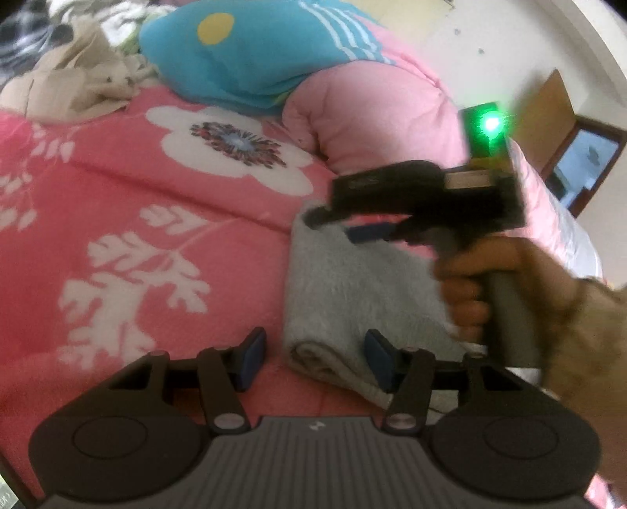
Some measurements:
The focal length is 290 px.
the point at (184, 461) camera distance = 4 cm
d(the point at (325, 269), the point at (105, 330)) = 14 cm
the point at (301, 26) camera depth = 31 cm
the point at (194, 412) camera range = 10 cm
